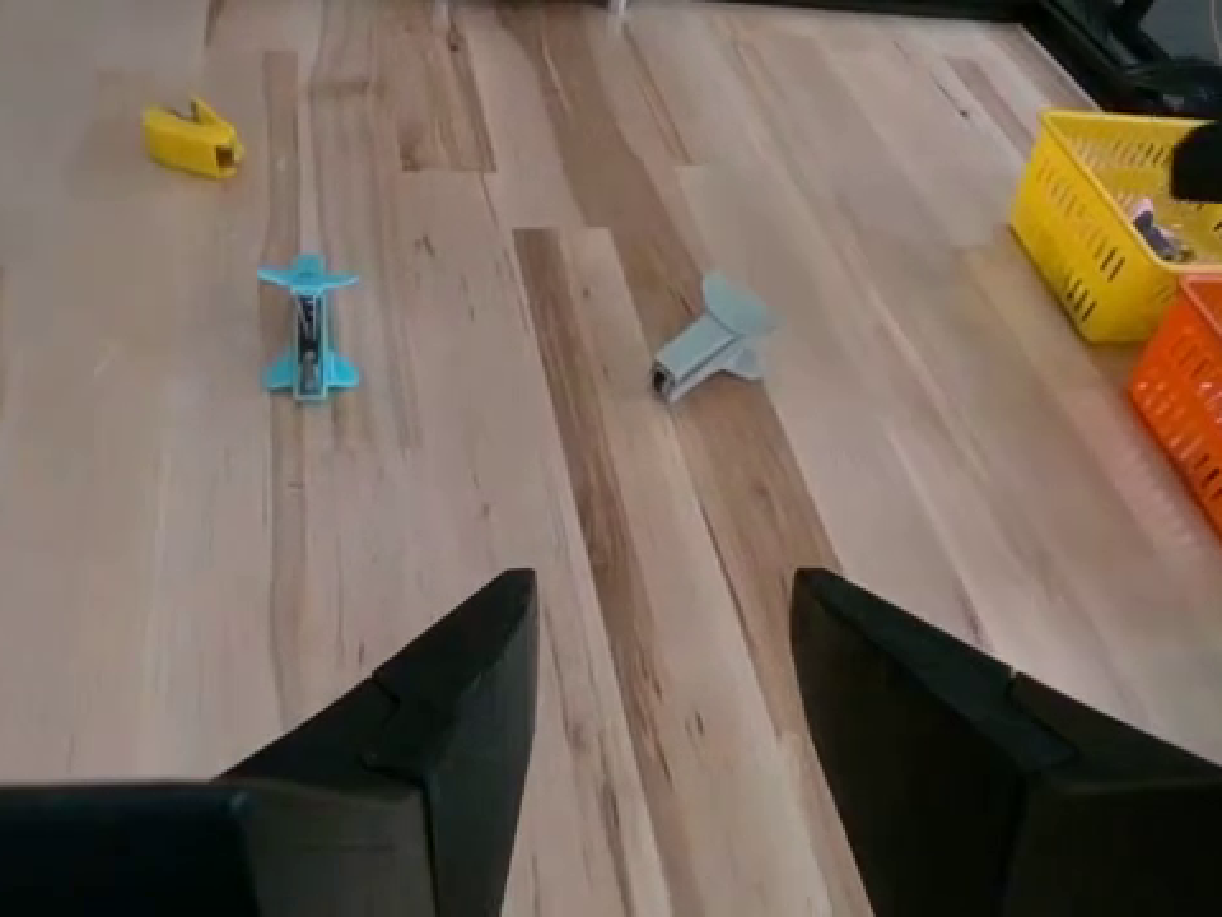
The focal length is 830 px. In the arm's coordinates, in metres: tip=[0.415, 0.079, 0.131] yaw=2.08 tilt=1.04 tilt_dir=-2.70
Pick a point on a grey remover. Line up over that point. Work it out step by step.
Grey remover: at (711, 342)
Going straight down, the gripper lands at: (580, 853)
Offset right in the image ~ 0.044 m
Offset up in the image ~ 0.173 m
Image right, in the arm's axes = (cos(yaw), sin(yaw)) = (cos(2.08), sin(2.08)) = (-0.487, 0.873)
Image up, in the arm's axes = (-sin(yaw), cos(yaw)) = (-0.873, -0.487)
Move = offset right * image right + offset up * image up = 0.044 * (-0.487, 0.873) + 0.173 * (-0.873, -0.487) = (-0.172, -0.046) m
Target = tip + move = (0.415, 0.079) + (-0.172, -0.046) = (0.243, 0.033) m
Length of the move = sqrt((-0.172)**2 + (-0.046)**2) = 0.178 m
Lined up before the move (within 0.02 m)? 0.178 >= 0.02, so no
